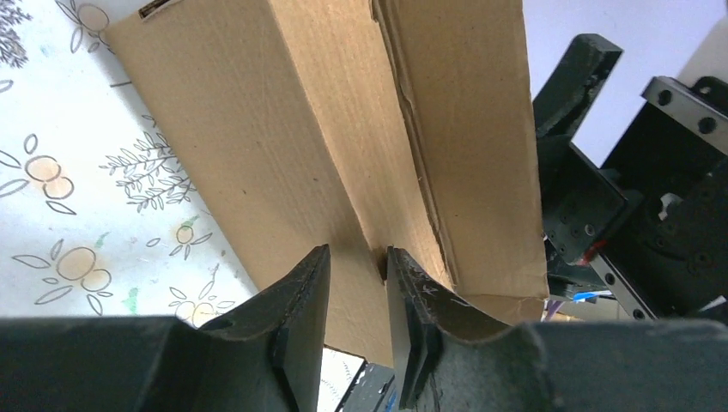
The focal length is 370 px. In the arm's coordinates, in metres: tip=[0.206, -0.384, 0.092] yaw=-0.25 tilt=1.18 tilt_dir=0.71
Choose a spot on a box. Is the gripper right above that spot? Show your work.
Box: pixel (261, 76)
Spot straight below the gripper: (360, 256)
Gap right in the picture ~ -0.045 m
Gap up in the picture ~ 0.061 m
Picture right, in the arm's axes = (cos(yaw), sin(yaw)) = (cos(-0.25), sin(-0.25)) = (0.969, -0.247)
Picture up, in the arm's axes = (-sin(yaw), cos(yaw)) = (0.247, 0.969)
Move = gap right * picture right + gap up * picture up = -0.045 * (0.969, -0.247) + 0.061 * (0.247, 0.969) = (-0.029, 0.070) m
New position = tip + move = (0.206, -0.384) + (-0.029, 0.070) = (0.177, -0.314) m
Distance to move = sqrt((-0.029)**2 + 0.070**2) = 0.076 m
Lined up (within 0.02 m)? 0.076 >= 0.02, so no
